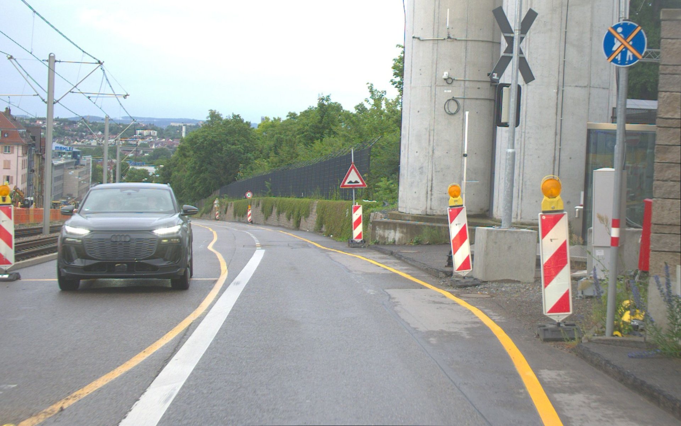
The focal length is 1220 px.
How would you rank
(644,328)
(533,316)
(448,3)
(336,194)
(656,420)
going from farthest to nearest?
(336,194), (448,3), (533,316), (644,328), (656,420)

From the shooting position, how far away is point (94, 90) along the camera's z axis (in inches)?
1981

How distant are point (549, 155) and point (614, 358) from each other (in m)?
22.8

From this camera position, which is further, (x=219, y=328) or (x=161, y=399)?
(x=219, y=328)

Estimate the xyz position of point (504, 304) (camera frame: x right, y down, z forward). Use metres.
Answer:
(2.26, 1.29, 16.57)

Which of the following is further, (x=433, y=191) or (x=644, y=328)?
(x=433, y=191)

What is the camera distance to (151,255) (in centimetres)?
1801

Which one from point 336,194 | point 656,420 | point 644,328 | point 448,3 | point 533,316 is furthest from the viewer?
point 336,194

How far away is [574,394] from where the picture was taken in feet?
30.0

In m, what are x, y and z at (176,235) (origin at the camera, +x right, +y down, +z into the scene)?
(-2.42, 0.40, 18.18)

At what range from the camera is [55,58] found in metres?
50.1

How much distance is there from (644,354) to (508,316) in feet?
13.4

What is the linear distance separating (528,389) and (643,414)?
1.18 m

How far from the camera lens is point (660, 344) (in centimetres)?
1090

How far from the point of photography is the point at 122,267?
18072 millimetres

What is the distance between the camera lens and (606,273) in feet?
56.5

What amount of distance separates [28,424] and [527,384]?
3889 mm

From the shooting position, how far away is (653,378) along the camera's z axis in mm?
9285

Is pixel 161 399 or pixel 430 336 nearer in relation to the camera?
pixel 161 399

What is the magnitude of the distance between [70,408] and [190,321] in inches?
216

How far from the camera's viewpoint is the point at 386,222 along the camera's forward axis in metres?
36.4

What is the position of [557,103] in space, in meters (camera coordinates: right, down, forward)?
(5.87, -2.80, 32.60)

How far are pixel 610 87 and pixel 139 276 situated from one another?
18.5 m
